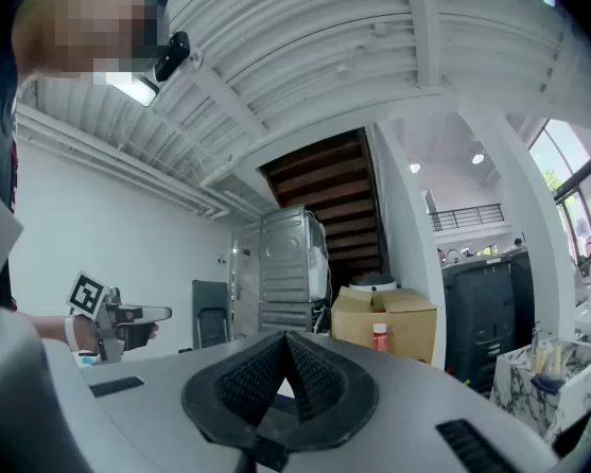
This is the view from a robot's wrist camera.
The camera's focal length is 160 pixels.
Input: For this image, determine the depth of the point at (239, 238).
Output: It's 3.116 metres away.
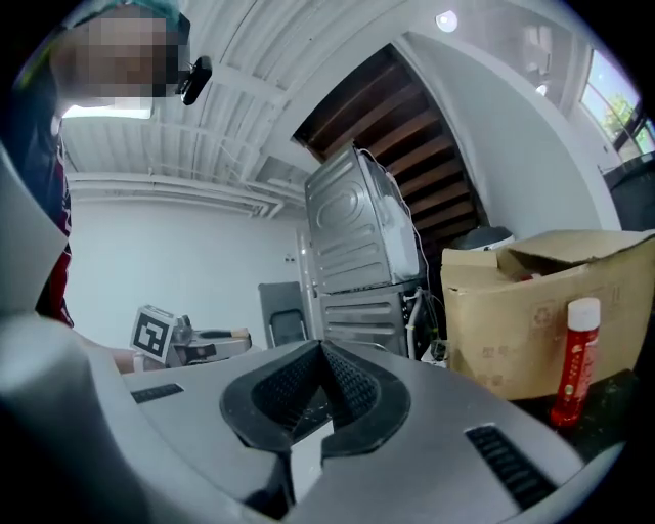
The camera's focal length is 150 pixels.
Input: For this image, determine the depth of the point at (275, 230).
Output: It's 2.431 metres away.
